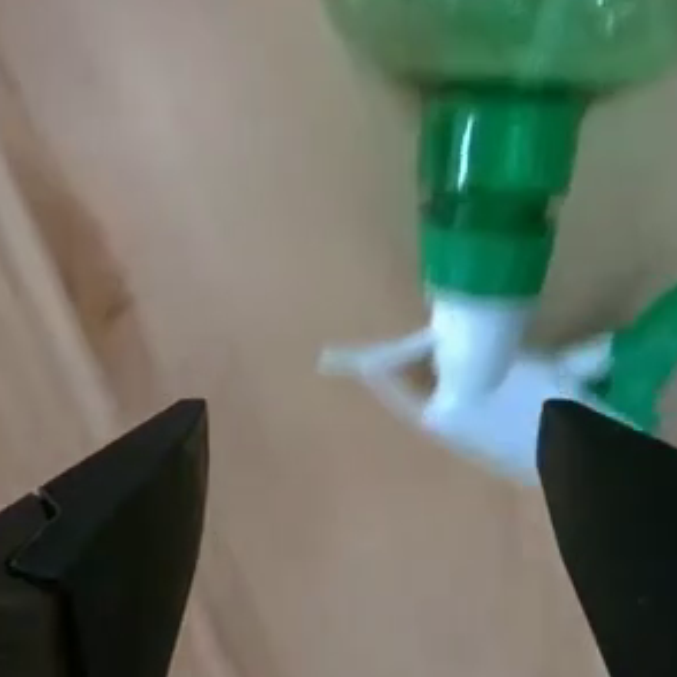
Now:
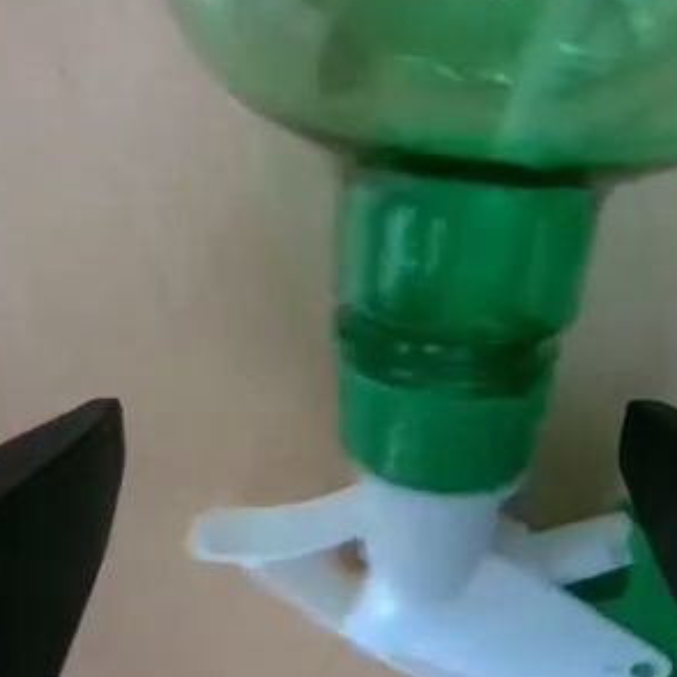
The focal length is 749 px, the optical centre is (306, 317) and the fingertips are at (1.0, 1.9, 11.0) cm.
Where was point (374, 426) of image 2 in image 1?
[441, 260]
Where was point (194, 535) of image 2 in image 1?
[320, 360]
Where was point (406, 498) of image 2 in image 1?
[468, 304]
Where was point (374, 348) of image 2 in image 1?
[442, 211]
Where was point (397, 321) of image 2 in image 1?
[456, 190]
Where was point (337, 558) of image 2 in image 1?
[417, 376]
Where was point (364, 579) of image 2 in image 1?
[436, 387]
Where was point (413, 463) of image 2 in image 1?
[472, 279]
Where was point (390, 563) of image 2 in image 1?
[452, 363]
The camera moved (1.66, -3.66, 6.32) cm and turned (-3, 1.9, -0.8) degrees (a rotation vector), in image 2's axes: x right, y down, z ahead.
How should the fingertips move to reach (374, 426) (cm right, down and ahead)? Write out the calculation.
Same point in image 1: (441, 260)
Lens distortion: small
Without the rotation = (441, 260) rotated by (3, -1.9, 0.8) degrees = (417, 223)
Shift in y = 223 - 426 = -203 px
Pixels from centre = 223 - 317 = -94 px
Depth = (focal length · move down - pixels from centre · move ahead) / shift = (749 · (-3.66) - (-94) · 6.32) / (-203) = (-2741.34 - (-594.08)) / (-203) = -2147.26 / (-203) = 10.6 cm
Right of the camera = (x - centre x) · depth / focal length = (374 - 306) · 10.6 / 749 = 1.0 cm
Down from the camera = (y - centre y) · depth / focal length = (426 - 317) · 10.6 / 749 = 1.5 cm
Offset = (right, down, depth) - fingertips = (1.0, 1.5, 10.6) - (1.0, 1.9, 11.0) = (0.0, -0.4, -0.4) cm
Is that point where the fingertips would close? yes
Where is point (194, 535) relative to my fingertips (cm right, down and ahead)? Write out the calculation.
Same point in image 1: (320, 360)
Lens distortion: small
Without the rotation = (320, 360) rotated by (3, -1.9, 0.8) degrees = (295, 321)
Shift in y = 321 - 535 = -214 px
Pixels from centre = 321 - 317 = 4 px
Depth = (focal length · move down - pixels from centre · move ahead) / shift = (749 · (-3.66) - 4 · 6.32) / (-214) = (-2741.34 - 25.28) / (-214) = -2766.62 / (-214) = 12.9 cm
Right of the camera = (x - centre x) · depth / focal length = (194 - 306) · 12.9 / 749 = -1.9 cm
Down from the camera = (y - centre y) · depth / focal length = (535 - 317) · 12.9 / 749 = 3.8 cm
Offset = (right, down, depth) - fingertips = (-1.9, 3.8, 12.9) - (1.0, 1.9, 11.0) = (-2.9, 1.9, 1.9) cm
Is that point where the fingertips would close? no
